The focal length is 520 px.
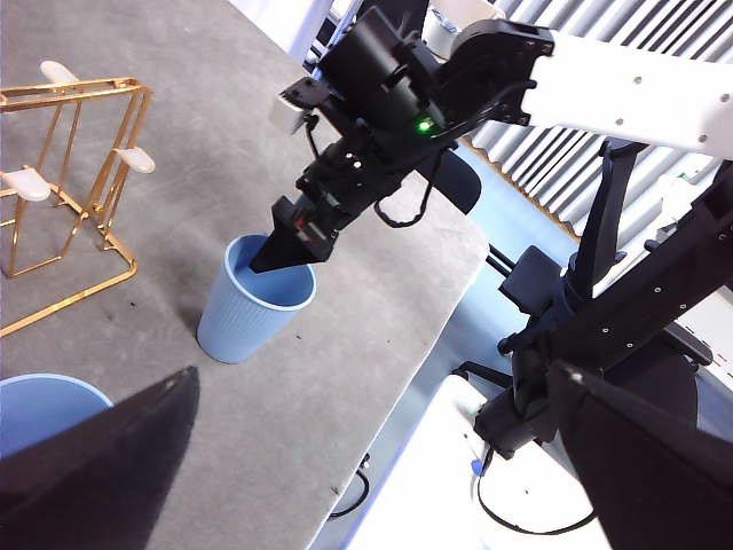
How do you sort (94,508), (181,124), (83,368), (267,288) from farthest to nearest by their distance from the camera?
(181,124), (267,288), (83,368), (94,508)

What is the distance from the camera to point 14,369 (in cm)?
38.7

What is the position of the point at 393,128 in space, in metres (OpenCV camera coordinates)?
(0.013, -0.105, 0.372)

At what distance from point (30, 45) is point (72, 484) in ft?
2.335

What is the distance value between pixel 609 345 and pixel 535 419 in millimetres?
114

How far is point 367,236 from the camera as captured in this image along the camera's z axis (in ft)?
2.457

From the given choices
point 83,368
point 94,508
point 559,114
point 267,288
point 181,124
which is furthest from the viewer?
point 181,124

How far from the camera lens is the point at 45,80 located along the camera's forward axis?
59.4 centimetres

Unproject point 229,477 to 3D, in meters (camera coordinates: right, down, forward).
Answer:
(-0.118, 0.163, 0.423)

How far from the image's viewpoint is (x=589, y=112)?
1.194ft

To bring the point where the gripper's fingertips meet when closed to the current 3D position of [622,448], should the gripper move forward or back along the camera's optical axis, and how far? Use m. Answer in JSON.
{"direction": "back", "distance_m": 0.032}

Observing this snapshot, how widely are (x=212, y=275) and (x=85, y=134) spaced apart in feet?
0.710

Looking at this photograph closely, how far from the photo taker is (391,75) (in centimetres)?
35.3

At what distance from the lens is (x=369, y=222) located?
775 mm

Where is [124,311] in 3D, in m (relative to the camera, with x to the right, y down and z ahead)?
(-0.224, 0.031, 0.467)

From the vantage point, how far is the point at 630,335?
50.0cm

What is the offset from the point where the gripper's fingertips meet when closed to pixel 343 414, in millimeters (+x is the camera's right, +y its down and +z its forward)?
(-32, 112, 390)

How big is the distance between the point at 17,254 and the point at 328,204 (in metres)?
0.273

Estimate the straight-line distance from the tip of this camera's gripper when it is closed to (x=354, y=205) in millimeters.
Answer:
293

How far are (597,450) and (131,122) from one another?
667 millimetres

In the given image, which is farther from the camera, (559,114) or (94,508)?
(559,114)

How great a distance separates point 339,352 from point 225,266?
0.204 metres

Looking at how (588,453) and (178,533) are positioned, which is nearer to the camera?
(588,453)

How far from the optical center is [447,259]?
0.834 metres

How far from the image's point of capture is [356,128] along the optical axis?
1.247 ft

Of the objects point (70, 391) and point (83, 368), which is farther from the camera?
point (83, 368)

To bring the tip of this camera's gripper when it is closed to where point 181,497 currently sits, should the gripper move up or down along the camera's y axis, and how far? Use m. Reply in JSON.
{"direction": "down", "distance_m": 0.140}
